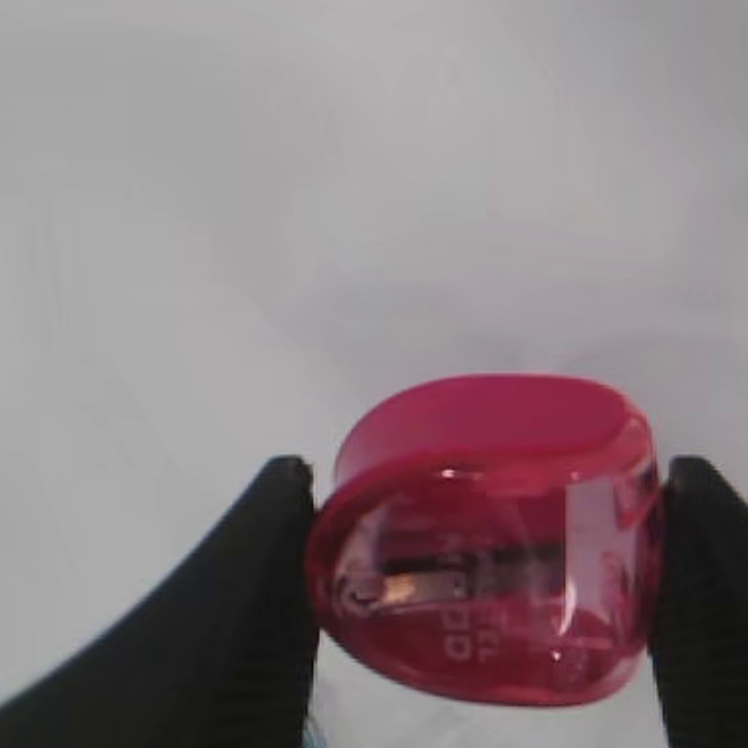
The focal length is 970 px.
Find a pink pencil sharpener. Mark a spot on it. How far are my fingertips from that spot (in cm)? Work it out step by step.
Where the fingertips would meet: pixel (480, 485), depth: about 12.1 cm
Pink pencil sharpener: pixel (491, 566), depth: about 10.5 cm
Forward = object depth - fingertip depth = 10.5 - 12.1 = -1.6 cm
Right of the fingertips: about 0.1 cm
Down from the fingertips: about 0.5 cm
Distance = sqrt(forward^2 + right^2 + down^2) = sqrt((-1.6)^2 + 0.1^2 + 0.5^2) = 1.7 cm
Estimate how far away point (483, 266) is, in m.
0.18
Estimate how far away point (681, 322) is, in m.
0.18
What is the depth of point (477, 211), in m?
0.18
